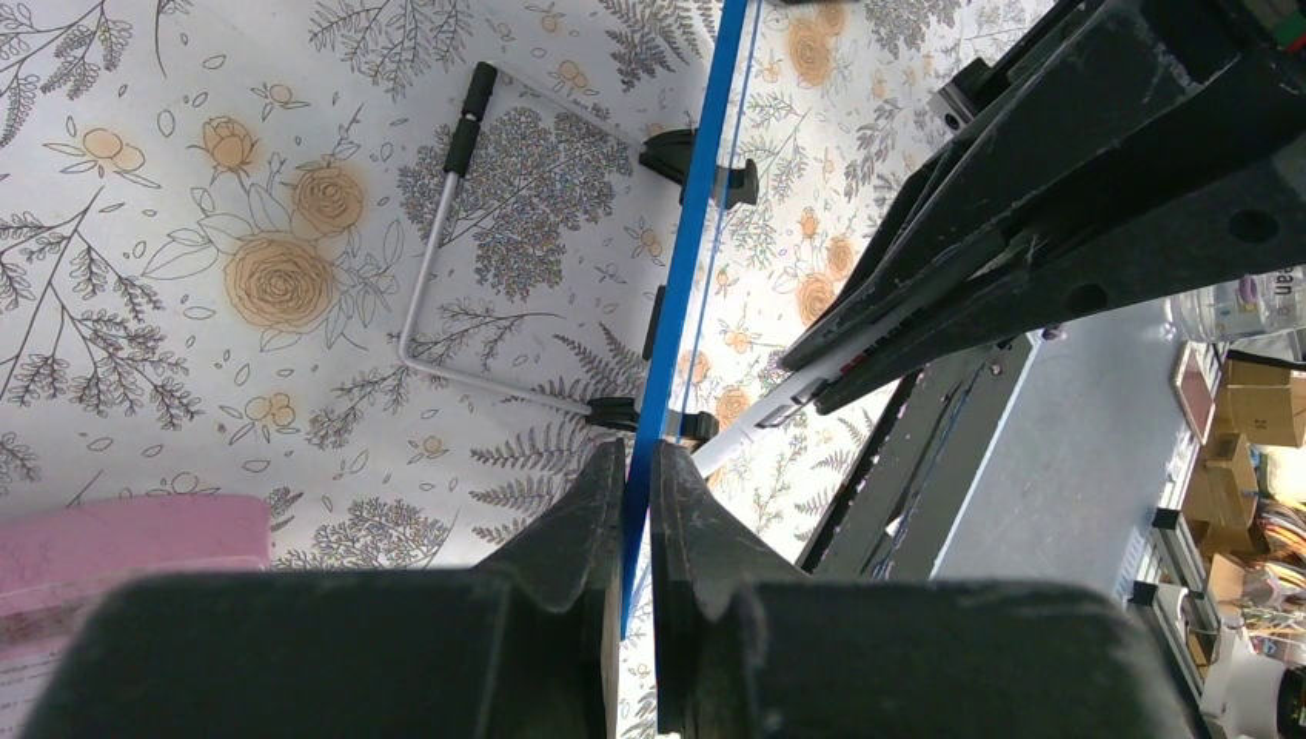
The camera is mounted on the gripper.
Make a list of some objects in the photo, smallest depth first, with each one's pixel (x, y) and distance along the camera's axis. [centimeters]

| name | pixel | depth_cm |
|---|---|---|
| pink box | [54, 567] | 21.7 |
| cardboard box | [1226, 576] | 252.0 |

